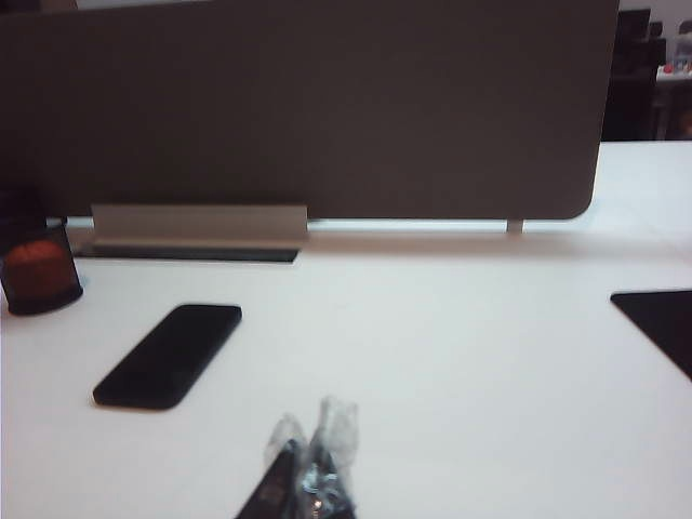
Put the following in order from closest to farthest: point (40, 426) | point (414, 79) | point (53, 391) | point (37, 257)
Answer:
point (40, 426) → point (53, 391) → point (37, 257) → point (414, 79)

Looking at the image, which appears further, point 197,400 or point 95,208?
point 95,208

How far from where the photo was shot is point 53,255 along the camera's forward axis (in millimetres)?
598

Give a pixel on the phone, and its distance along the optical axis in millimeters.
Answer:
(169,354), 488 millimeters

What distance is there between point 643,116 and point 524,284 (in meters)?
3.227

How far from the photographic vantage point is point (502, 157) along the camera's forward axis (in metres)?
0.719

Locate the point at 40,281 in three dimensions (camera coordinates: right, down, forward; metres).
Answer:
(-0.373, 0.028, 0.591)

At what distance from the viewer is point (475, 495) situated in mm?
329

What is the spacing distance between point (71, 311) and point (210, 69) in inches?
15.40

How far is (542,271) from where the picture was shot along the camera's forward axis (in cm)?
64.3

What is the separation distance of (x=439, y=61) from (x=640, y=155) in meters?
0.845

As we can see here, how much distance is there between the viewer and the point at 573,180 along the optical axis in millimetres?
719

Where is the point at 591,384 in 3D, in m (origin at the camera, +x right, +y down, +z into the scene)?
(0.208, 0.109, 0.428)

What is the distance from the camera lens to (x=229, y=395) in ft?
1.443

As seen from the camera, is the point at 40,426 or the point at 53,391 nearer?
the point at 40,426

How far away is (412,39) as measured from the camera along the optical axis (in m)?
0.670

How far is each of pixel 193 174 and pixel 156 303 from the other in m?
0.275

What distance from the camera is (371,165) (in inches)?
29.78
